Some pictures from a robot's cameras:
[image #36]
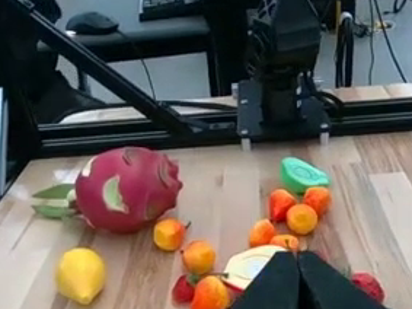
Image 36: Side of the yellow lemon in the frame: left.
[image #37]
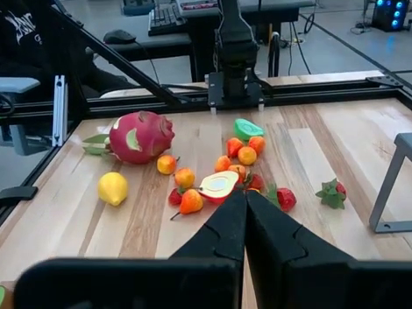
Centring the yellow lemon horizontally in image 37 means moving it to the right.
